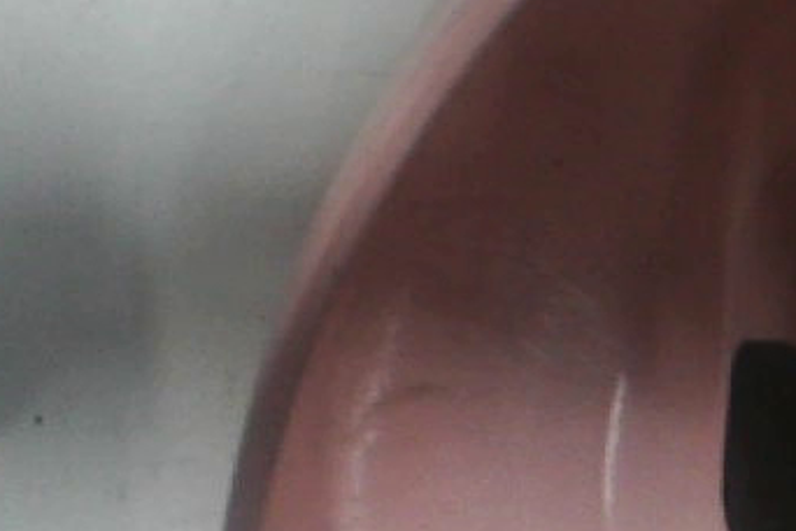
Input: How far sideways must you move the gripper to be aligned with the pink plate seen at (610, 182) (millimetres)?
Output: Right 33 millimetres.
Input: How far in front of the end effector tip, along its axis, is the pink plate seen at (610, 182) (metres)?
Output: Approximately 0.013 metres.
